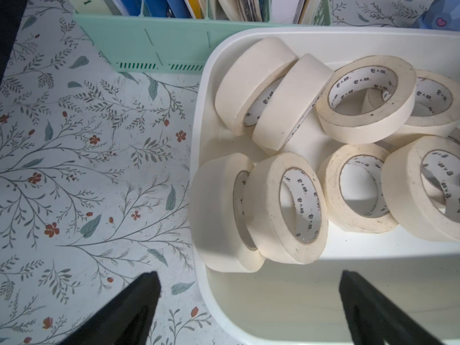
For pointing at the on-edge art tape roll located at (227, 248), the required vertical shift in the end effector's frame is down.
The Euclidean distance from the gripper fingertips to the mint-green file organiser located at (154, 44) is 31cm.
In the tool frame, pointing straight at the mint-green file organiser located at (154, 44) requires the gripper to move up.
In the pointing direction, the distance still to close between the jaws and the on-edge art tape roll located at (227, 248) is 5cm.
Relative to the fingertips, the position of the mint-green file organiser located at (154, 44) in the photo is higher.
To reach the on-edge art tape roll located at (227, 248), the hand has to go left.
